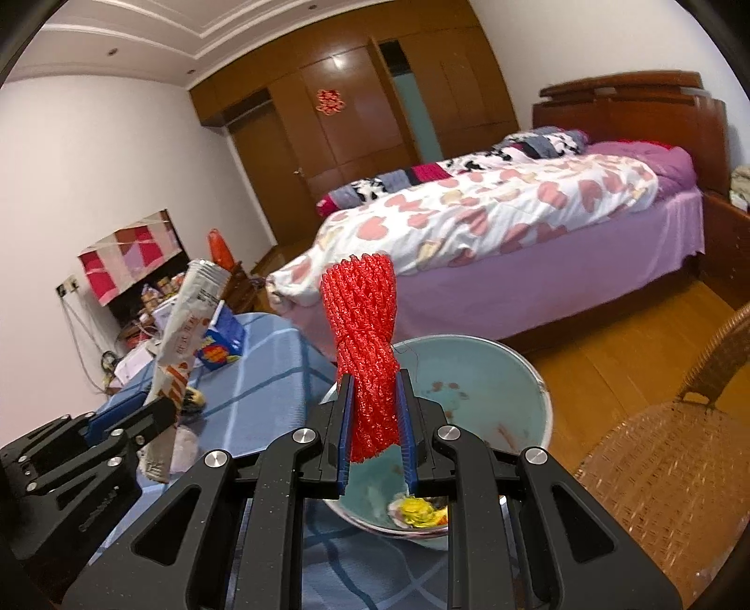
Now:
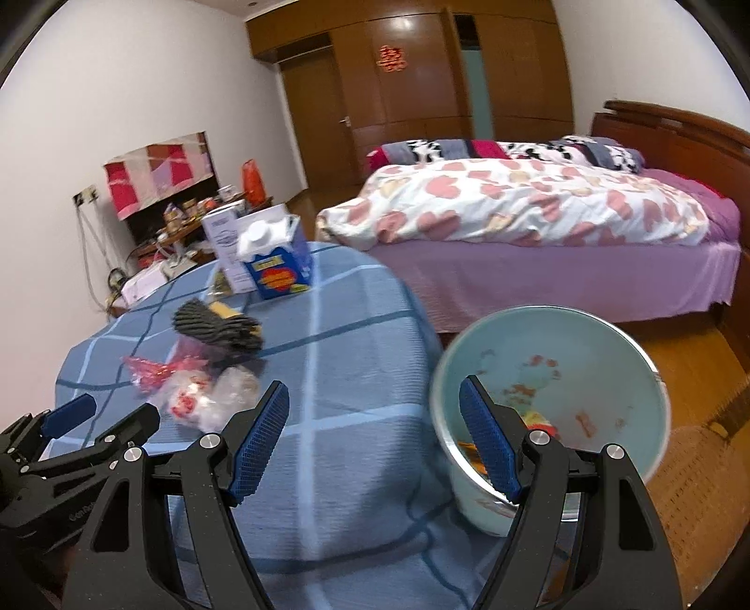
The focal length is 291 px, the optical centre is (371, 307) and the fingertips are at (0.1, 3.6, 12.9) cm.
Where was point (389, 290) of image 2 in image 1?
[290, 351]
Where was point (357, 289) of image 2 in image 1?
[269, 354]
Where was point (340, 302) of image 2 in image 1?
[256, 367]
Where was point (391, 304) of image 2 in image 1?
[289, 363]
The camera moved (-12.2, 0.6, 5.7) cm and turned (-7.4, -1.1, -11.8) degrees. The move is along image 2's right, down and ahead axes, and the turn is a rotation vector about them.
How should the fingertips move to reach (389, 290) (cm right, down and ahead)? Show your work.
Same point in image 1: (290, 351)
Lens distortion: small
With the camera's turn undone = (290, 351) rotated by (7.4, 1.1, 11.8) degrees = (293, 297)
Parallax in x = 293 - 389 = -96 px
Pixels from centre = 293 - 371 = -78 px
Depth = (focal length * move right - pixels from centre * move ahead) / parallax = (291 * (-12.2) - (-78) * 5.7) / (-96) = (-3550.2 - (-444.6)) / (-96) = -3105.6 / (-96) = 32.4 cm
Right of the camera ~ 2.1 cm
Down from the camera ~ -2.0 cm
Offset = (right, down, depth) - fingertips = (2.1, -2.0, 32.4) - (0.1, 3.6, 12.9) = (2.0, -5.6, 19.5) cm
Would the fingertips close on that exact spot? no
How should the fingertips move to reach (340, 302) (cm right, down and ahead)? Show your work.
Same point in image 1: (256, 367)
Lens distortion: too large to triangulate
Depth ~ 31.8 cm
Right of the camera = (x - centre x) * depth / focal length = (340 - 371) * 31.8 / 291 = -3.4 cm
Down from the camera = (y - centre y) * depth / focal length = (302 - 307) * 31.8 / 291 = -0.5 cm
Offset = (right, down, depth) - fingertips = (-3.4, -0.5, 31.8) - (0.1, 3.6, 12.9) = (-3.5, -4.1, 18.9) cm
Would the fingertips close on that exact spot? no
